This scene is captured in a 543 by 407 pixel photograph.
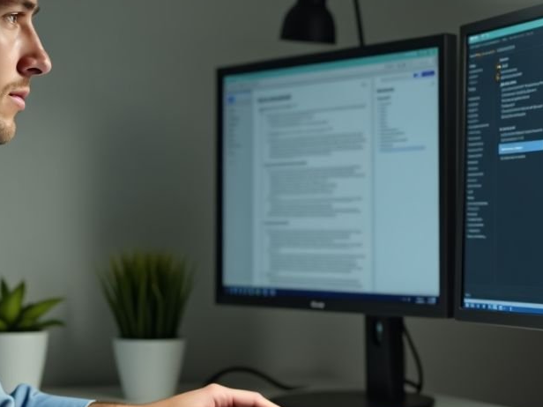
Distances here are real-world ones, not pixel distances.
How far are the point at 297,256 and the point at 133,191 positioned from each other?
42 cm

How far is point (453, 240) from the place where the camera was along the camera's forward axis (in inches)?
62.1

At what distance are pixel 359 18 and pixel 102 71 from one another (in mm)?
484

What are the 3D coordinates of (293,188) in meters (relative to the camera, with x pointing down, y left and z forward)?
(-0.03, -0.03, 1.83)

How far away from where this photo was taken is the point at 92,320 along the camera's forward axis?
204cm

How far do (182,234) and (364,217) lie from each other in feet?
1.74

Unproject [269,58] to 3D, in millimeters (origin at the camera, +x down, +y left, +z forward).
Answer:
(-284, 5, 2186)

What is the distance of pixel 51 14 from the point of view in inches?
79.2

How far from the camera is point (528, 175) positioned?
1.39 metres

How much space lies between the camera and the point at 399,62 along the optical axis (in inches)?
65.5

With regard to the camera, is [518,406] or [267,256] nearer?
[267,256]

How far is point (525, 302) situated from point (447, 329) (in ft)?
3.16

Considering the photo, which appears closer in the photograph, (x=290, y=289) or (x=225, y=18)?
(x=290, y=289)

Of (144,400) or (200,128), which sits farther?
(200,128)

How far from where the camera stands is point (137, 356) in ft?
6.02

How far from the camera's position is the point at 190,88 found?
215 cm

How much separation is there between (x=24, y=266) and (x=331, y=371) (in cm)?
66

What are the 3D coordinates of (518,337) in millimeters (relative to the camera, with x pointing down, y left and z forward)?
(288, -528, 2426)

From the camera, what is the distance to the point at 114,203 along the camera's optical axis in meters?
2.07

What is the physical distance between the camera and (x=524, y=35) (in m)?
1.40

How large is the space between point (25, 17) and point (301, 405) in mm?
761
